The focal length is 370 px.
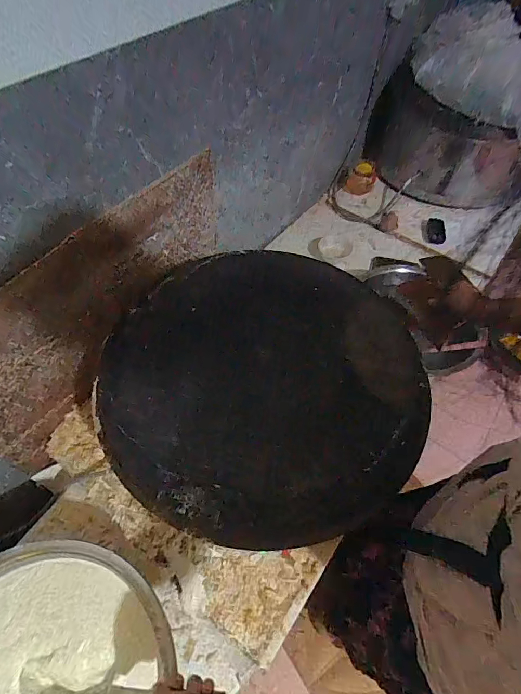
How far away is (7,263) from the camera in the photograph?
53.5 centimetres

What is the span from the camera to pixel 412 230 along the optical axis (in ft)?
3.900

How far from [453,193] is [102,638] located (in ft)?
4.677

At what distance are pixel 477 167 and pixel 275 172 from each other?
0.651 metres

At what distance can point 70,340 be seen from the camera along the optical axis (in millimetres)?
734

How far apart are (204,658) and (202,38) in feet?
3.236

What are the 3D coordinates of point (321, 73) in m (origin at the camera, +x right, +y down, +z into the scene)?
(0.124, -0.562, 0.756)

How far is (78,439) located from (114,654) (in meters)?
0.419

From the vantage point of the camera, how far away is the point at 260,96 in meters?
0.690

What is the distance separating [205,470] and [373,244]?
944mm

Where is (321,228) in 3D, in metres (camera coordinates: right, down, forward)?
(0.204, -0.397, 1.233)

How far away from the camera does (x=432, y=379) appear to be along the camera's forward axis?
851 mm

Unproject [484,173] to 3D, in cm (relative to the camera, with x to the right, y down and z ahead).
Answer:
(71.0, -54.9, 116.7)

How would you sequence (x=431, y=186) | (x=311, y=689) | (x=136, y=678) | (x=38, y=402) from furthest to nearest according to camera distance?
(x=431, y=186), (x=311, y=689), (x=38, y=402), (x=136, y=678)

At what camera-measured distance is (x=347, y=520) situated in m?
0.503

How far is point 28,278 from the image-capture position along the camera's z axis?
1.872 ft

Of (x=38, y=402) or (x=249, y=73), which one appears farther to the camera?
(x=38, y=402)

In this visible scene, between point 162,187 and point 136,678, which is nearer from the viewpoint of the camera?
point 136,678

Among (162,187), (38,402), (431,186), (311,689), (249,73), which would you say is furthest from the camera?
(431,186)

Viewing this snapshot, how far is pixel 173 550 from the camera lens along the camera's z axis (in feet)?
2.343

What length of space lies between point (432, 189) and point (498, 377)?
73.8cm

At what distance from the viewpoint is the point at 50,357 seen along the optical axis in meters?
0.699

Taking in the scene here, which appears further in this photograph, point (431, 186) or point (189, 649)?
point (431, 186)
